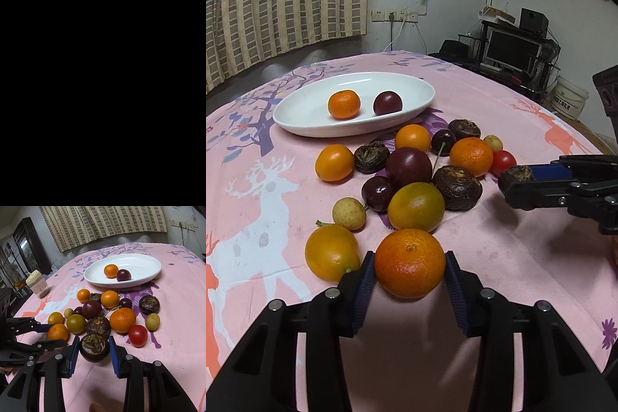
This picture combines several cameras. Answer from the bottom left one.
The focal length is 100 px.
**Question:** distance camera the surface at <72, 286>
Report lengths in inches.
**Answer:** 13.7 inches from the camera.

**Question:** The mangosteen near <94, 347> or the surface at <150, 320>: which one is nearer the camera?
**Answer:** Should be the mangosteen near <94, 347>.

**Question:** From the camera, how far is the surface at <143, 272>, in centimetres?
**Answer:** I'd say 27.2 centimetres.

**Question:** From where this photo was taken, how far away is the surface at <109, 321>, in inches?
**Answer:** That's 6.3 inches.

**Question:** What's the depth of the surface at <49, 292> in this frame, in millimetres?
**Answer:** Depth: 401 millimetres.

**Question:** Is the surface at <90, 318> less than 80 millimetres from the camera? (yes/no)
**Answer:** no

